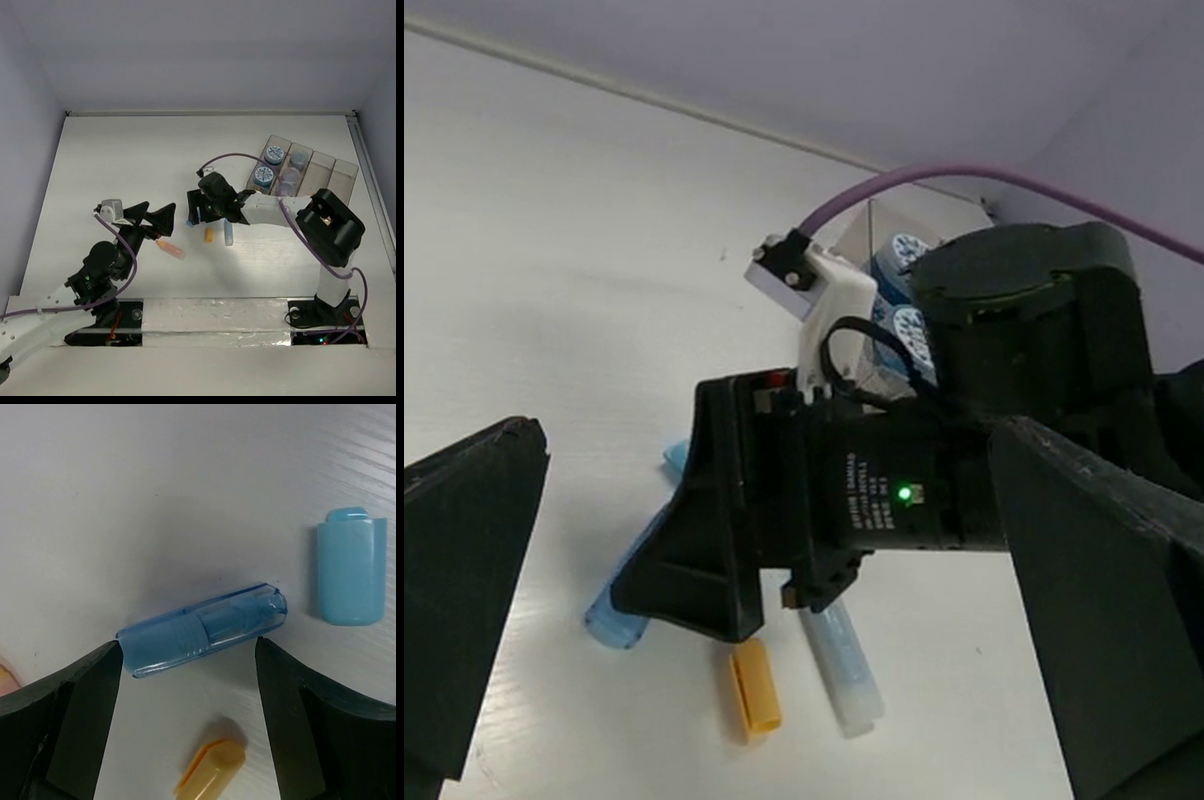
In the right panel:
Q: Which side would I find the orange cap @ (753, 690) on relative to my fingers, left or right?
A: The answer is left.
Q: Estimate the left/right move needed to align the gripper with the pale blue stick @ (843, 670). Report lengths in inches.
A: About 1.2 inches to the right, I think.
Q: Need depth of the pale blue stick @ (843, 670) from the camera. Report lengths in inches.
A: 15.1 inches from the camera.
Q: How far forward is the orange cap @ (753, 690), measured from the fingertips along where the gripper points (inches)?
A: The orange cap @ (753, 690): 0.5 inches.
